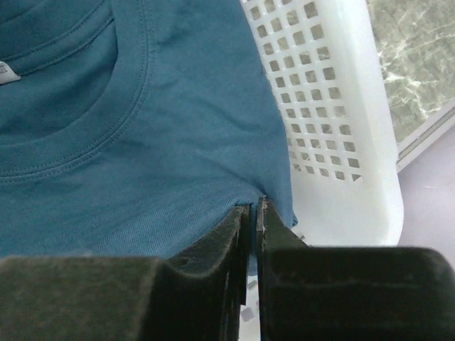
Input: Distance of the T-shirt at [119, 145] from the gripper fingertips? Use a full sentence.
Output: The distance from the fingertips to the T-shirt is 10.0 cm.
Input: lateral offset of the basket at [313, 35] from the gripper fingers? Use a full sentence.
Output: Compared with the fingertips, the basket sits off to the side by 2.8 cm right.
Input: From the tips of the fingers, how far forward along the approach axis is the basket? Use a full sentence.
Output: To be level with the basket, the gripper must still advance 6.7 cm.
